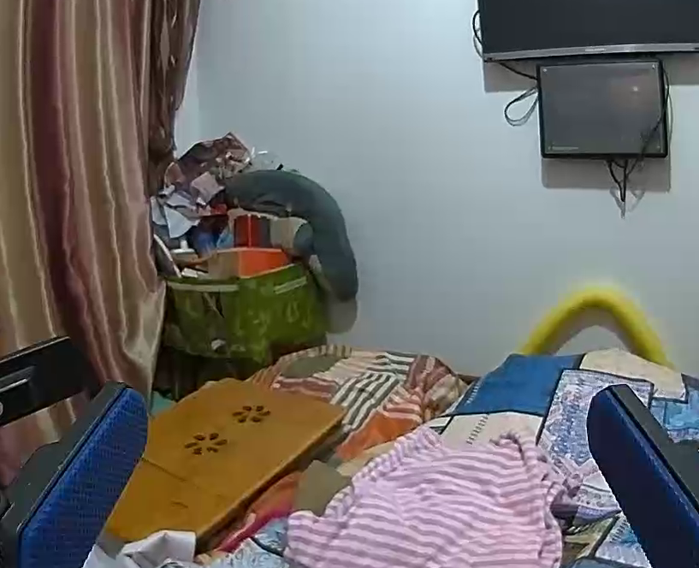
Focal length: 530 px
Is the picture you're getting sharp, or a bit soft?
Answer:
A bit soft
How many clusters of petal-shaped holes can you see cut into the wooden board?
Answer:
There are two clusters of holes in the board.
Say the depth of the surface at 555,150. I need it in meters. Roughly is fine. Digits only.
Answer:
1.5
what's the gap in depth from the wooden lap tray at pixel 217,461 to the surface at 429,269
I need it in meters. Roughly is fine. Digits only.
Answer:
1.0
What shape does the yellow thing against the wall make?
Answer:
It makes a curved arch.
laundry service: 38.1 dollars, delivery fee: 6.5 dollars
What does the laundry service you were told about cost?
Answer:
38.1 dollars
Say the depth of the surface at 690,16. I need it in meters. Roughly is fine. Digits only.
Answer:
1.1
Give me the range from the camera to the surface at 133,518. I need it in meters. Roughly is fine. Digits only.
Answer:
0.7
